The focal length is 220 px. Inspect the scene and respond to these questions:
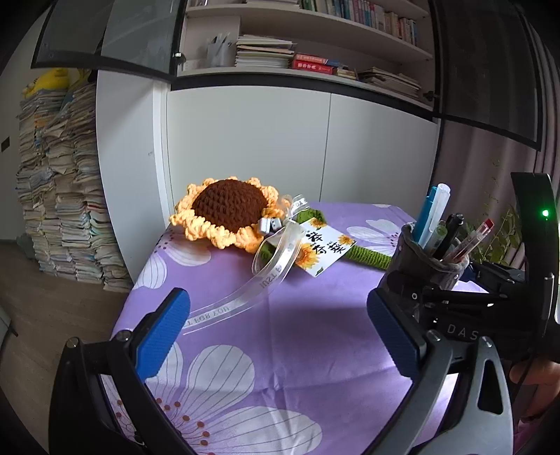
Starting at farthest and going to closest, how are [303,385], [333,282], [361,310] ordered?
[333,282], [361,310], [303,385]

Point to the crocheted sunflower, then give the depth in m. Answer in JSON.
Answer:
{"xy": [227, 217], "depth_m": 0.318}

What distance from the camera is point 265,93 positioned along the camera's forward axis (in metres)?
0.55

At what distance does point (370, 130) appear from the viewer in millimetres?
653

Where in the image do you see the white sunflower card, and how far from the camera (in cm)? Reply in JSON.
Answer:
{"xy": [324, 246], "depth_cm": 30.7}

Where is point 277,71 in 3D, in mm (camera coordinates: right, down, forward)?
(-11, -483, 534)

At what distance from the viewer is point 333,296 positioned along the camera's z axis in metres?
0.26

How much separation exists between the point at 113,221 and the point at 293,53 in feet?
2.81

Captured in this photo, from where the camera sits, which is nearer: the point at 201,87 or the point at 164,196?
the point at 201,87

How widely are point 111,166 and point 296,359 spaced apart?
28.51 inches

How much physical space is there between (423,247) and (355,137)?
0.63 meters

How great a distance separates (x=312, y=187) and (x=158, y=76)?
606 millimetres

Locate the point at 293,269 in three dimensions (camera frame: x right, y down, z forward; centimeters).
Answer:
(1.7, 5.8, 30.1)

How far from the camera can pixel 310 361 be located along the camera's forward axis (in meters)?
0.18

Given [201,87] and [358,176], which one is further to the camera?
[358,176]

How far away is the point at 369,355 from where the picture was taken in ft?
0.59

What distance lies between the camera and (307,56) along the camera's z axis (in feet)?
1.70

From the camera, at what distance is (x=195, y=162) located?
2.044 ft

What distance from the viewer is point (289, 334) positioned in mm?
204

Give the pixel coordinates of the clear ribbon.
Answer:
(244, 300)
